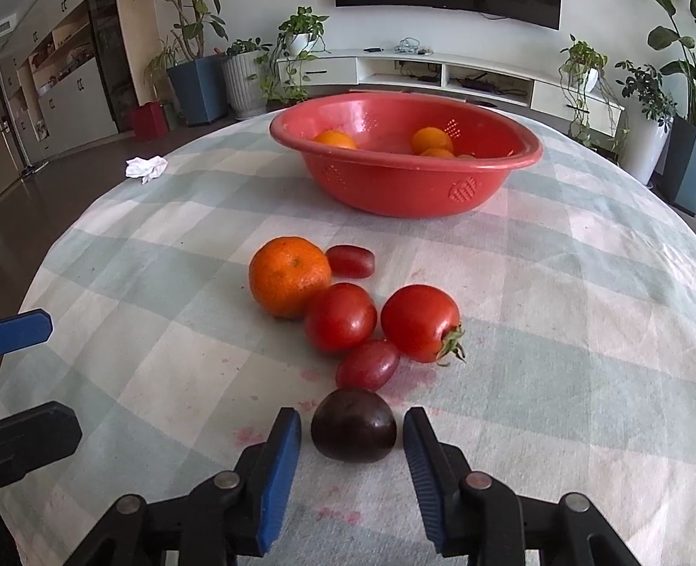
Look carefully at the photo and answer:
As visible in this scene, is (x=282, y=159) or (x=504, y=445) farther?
(x=282, y=159)

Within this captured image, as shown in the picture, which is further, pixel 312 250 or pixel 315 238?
pixel 315 238

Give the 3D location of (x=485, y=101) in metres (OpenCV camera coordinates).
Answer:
(0.818, -1.128, 1.741)

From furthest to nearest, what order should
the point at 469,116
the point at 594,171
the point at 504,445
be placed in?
the point at 594,171 > the point at 469,116 > the point at 504,445

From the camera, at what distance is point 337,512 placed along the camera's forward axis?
100 millimetres

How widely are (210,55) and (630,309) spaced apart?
275.6cm

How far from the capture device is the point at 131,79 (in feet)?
7.081

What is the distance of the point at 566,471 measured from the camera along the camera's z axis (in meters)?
0.100

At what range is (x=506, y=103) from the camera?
1.697 m

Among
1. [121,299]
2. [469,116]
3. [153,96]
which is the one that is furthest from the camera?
[153,96]

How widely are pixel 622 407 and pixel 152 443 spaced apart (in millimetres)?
220

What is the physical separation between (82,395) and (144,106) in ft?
9.378

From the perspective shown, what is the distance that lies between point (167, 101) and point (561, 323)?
309.2 cm

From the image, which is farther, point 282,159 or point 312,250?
point 282,159

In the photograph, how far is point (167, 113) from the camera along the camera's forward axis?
7.411 ft

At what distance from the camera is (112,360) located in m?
0.152

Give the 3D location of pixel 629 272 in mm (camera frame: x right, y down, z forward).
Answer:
(203, -16, 184)

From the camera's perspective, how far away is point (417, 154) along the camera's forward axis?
0.285m

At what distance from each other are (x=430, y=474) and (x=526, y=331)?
10.6cm

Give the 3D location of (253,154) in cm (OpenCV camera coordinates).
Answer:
(-9.7, -13.7, 33.1)

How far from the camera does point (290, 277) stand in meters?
0.150

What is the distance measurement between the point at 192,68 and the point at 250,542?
2654 millimetres

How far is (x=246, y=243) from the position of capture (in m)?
0.217
